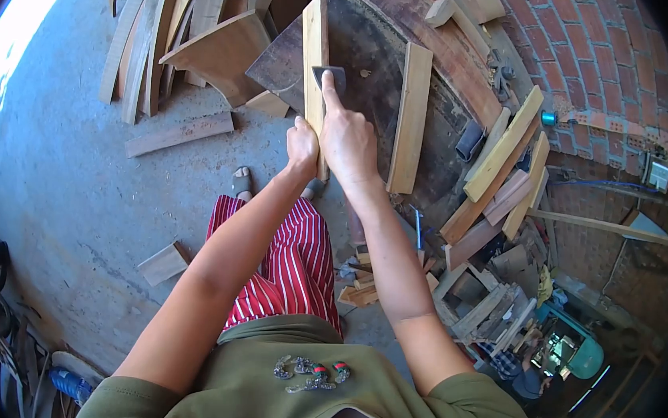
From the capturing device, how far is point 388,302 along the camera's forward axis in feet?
1.03

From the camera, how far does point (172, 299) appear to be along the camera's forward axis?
0.19 metres

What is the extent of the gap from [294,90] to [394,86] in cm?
20.4

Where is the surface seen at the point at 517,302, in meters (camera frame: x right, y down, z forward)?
(1.187, 0.594, 1.177)

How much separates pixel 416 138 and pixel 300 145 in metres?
0.24

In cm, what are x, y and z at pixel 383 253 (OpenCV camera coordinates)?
(6.2, 5.5, 30.2)

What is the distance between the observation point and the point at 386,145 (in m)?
0.48

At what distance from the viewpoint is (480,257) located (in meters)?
0.69

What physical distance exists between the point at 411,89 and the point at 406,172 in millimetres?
173

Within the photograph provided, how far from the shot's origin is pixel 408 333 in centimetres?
28.2

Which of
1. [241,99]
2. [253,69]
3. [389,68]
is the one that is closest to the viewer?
[253,69]

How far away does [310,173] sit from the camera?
0.38 m

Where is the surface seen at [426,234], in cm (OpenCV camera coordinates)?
(57.7, 15.8, 145.9)

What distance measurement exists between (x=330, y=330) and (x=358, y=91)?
0.43 m

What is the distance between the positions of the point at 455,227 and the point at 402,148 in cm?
26.2

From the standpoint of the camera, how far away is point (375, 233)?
0.987ft

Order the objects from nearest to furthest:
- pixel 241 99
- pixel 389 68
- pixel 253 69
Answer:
1. pixel 253 69
2. pixel 389 68
3. pixel 241 99

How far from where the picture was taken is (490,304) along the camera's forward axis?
1231 millimetres

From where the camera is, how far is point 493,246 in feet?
2.27

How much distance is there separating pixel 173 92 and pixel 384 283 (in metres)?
1.13

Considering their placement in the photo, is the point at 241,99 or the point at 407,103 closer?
the point at 407,103

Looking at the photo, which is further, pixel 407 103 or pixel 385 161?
pixel 385 161

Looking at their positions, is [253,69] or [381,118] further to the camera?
[381,118]
